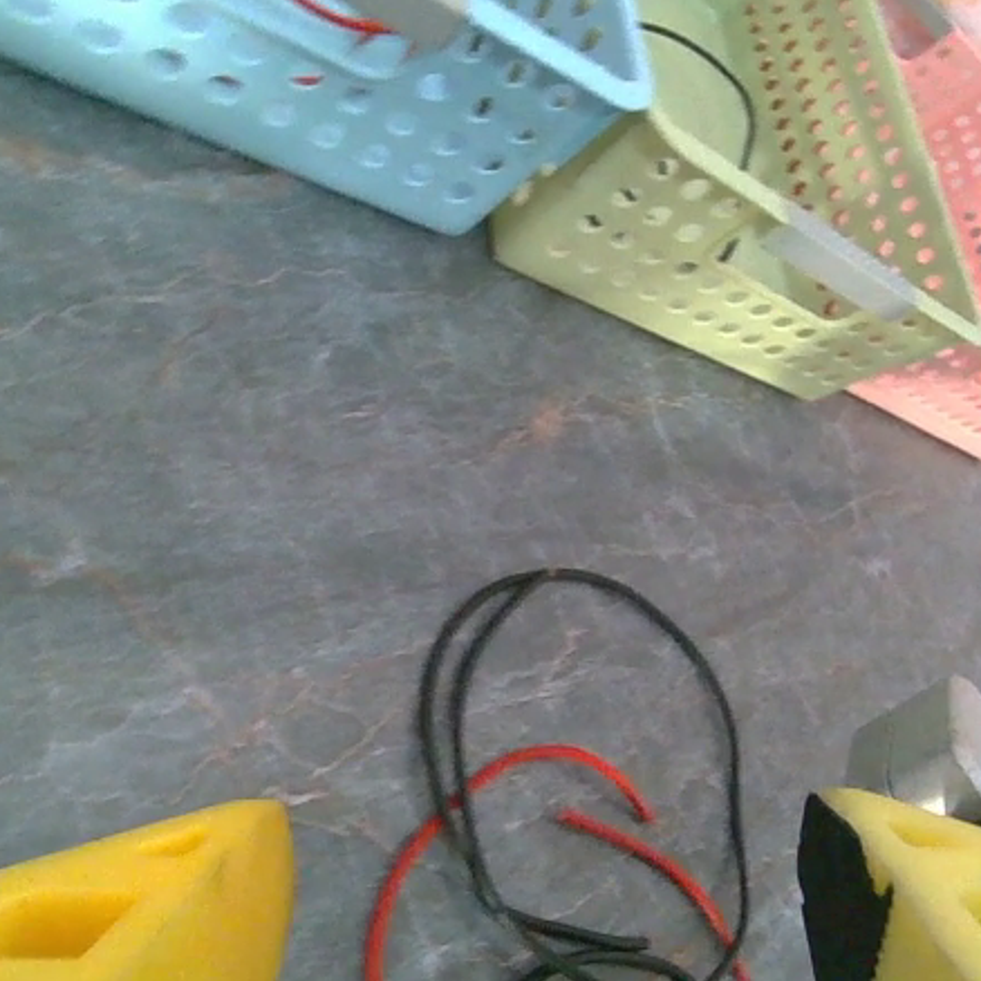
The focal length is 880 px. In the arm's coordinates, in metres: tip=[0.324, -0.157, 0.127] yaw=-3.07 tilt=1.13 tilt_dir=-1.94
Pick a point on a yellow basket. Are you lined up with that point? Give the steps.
Yellow basket: pixel (809, 269)
Going straight down, the gripper lands at: (151, 908)
Offset right in the image ≈ 0.150 m
Offset up in the image ≈ 0.201 m
Image right, in the arm's axes = (cos(yaw), sin(yaw)) = (cos(-3.07), sin(-3.07)) = (-0.997, -0.072)
Image up, in the arm's axes = (-sin(yaw), cos(yaw)) = (0.072, -0.997)
Move = offset right × image right + offset up × image up = 0.150 × (-0.997, -0.072) + 0.201 × (0.072, -0.997) = (-0.135, -0.211) m
New position = tip + move = (0.324, -0.157) + (-0.135, -0.211) = (0.189, -0.368) m
Length of the move = √((-0.135)² + (-0.211)²) = 0.250 m
Lined up (within 0.02 m)? 0.250 ≥ 0.02, so no
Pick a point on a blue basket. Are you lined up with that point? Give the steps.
Blue basket: pixel (433, 139)
Going straight down, the gripper lands at: (151, 908)
Offset right in the image ≈ 0.021 m
Offset up in the image ≈ 0.196 m
Image right, in the arm's axes = (cos(yaw), sin(yaw)) = (cos(-3.07), sin(-3.07)) = (-0.997, -0.072)
Image up, in the arm's axes = (-sin(yaw), cos(yaw)) = (0.072, -0.997)
Move = offset right × image right + offset up × image up = 0.021 × (-0.997, -0.072) + 0.196 × (0.072, -0.997) = (-0.007, -0.197) m
New position = tip + move = (0.324, -0.157) + (-0.007, -0.197) = (0.317, -0.354) m
Length of the move = √((-0.007)² + (-0.197)²) = 0.197 m
Lined up (within 0.02 m)? 0.197 ≥ 0.02, so no
